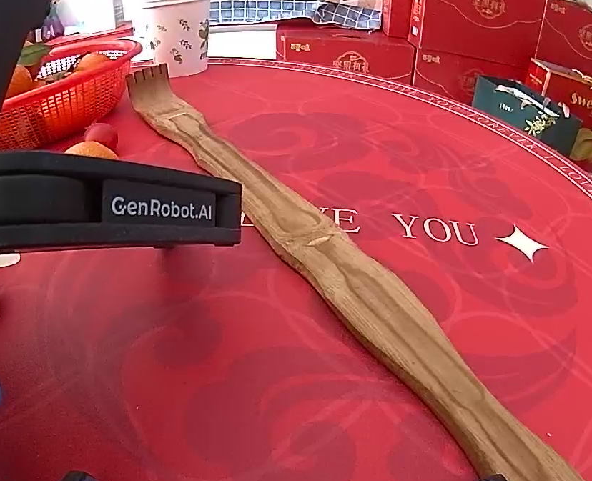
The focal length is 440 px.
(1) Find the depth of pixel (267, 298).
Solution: ~16.0 centimeters.
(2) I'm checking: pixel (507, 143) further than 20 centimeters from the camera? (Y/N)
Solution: Y.
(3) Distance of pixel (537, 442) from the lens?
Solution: ~10.5 centimeters.
